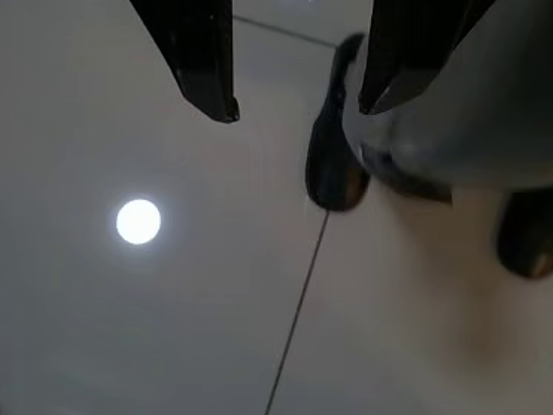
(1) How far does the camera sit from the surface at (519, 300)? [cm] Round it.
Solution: Roughly 61 cm from the viewpoint.
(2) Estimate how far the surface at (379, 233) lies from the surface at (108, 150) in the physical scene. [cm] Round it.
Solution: roughly 29 cm
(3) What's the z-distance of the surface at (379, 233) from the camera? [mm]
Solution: It's about 603 mm away.
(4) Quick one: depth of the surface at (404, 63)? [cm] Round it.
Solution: Its depth is about 8 cm.
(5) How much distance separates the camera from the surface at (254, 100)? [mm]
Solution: Looks like 600 mm.
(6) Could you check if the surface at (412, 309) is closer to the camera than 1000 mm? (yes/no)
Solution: Yes.
